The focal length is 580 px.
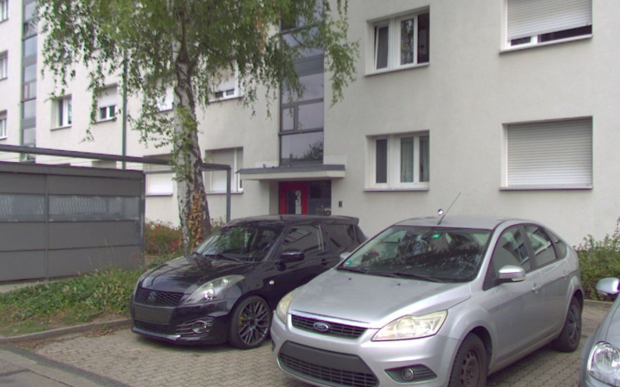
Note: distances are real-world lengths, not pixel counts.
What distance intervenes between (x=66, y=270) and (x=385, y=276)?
8.81 metres

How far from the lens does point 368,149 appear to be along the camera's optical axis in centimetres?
1404

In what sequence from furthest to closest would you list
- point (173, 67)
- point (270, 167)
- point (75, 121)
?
point (75, 121) > point (270, 167) > point (173, 67)

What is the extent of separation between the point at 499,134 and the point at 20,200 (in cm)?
960

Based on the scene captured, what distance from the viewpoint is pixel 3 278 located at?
1097 centimetres

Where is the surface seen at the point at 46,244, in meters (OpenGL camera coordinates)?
(-5.25, -0.98, -11.56)

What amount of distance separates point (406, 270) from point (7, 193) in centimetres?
904

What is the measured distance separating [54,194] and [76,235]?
3.13 feet

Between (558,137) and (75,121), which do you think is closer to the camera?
(558,137)

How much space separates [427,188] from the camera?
43.2ft

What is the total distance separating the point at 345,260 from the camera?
6.05 m

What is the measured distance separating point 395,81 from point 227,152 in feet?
20.5

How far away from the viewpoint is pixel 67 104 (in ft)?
79.8

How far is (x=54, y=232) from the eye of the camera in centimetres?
1170

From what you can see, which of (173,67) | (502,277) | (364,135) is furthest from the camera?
(364,135)

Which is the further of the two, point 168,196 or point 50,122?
point 50,122

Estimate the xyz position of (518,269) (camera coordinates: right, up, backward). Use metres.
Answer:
(1.76, -0.62, -4.84)

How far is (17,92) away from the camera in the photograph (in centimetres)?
2657

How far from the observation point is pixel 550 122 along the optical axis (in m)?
11.3

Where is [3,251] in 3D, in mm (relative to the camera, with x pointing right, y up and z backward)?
(-5810, -1074, -10993)

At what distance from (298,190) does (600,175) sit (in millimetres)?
7707

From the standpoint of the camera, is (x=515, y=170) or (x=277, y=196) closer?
(x=515, y=170)

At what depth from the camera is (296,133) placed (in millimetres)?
15361
